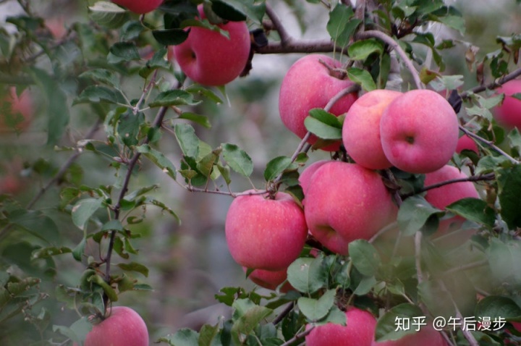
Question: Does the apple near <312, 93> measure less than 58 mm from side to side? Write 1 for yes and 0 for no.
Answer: 0

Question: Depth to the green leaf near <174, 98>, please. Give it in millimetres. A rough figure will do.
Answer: 951 mm.

